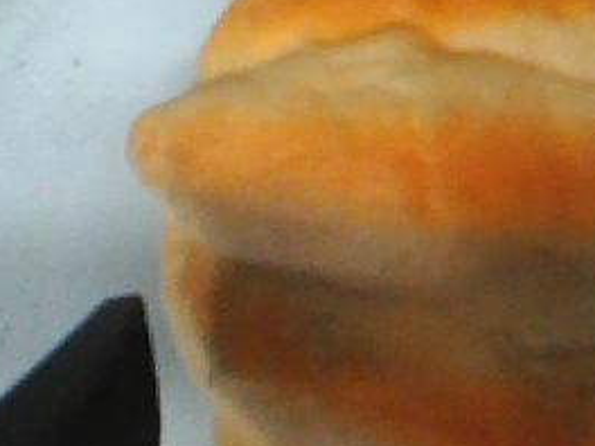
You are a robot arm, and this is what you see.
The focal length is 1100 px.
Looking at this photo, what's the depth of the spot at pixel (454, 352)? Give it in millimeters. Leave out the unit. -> 130
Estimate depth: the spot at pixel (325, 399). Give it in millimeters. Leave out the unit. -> 134
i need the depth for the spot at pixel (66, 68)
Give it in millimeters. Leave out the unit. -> 167
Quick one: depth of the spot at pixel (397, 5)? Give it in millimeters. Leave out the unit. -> 132
